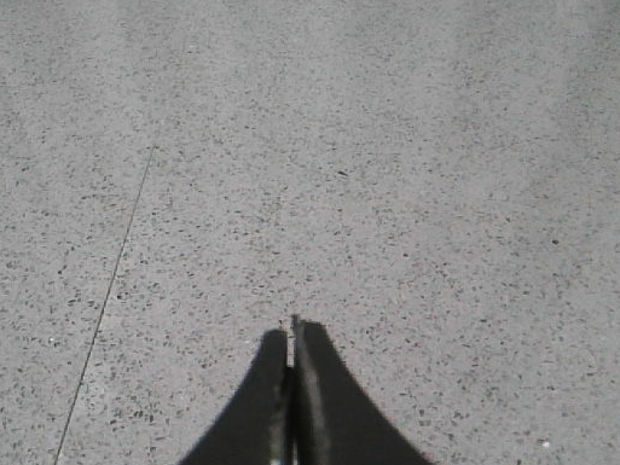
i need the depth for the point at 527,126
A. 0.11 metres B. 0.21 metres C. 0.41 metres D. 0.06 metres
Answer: C
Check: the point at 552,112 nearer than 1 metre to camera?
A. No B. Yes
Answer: B
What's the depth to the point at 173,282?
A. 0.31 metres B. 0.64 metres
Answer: A
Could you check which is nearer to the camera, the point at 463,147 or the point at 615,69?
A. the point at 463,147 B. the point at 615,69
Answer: A
